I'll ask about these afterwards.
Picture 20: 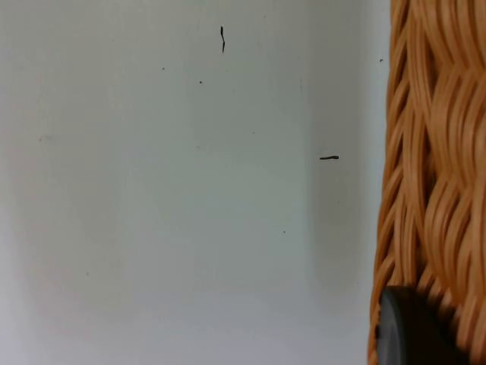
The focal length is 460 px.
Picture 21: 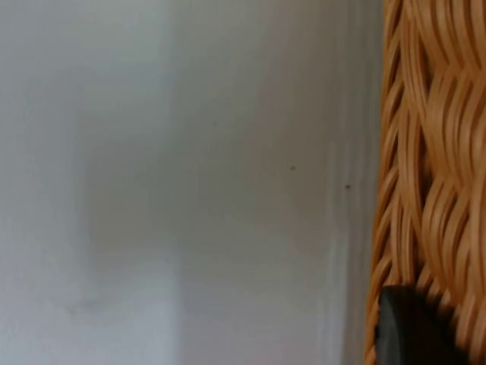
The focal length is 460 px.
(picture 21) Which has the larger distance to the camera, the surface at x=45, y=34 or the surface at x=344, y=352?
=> the surface at x=344, y=352
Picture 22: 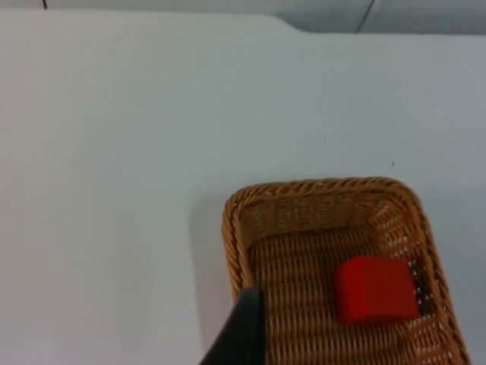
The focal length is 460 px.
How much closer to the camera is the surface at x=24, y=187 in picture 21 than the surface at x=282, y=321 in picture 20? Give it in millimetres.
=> 199 millimeters
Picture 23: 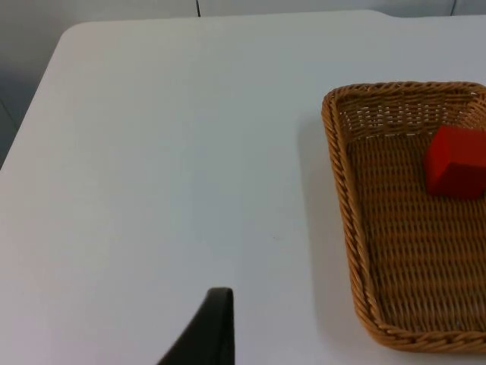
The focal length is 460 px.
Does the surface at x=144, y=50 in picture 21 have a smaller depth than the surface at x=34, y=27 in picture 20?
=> yes
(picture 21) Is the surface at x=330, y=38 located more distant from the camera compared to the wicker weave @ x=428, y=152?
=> yes
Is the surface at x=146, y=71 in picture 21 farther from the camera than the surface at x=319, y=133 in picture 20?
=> no
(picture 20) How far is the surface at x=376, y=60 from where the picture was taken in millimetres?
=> about 304 millimeters
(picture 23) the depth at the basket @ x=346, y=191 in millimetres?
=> about 428 millimeters
